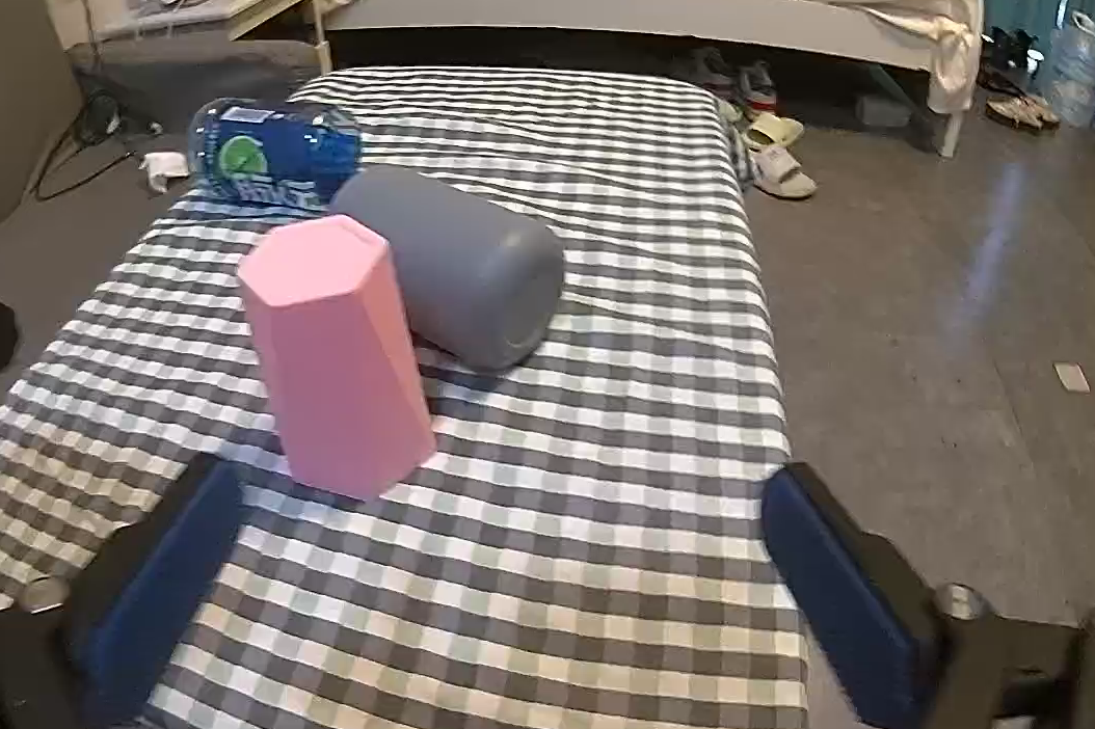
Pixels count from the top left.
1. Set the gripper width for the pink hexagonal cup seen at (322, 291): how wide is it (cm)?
Approximately 5.4 centimeters.
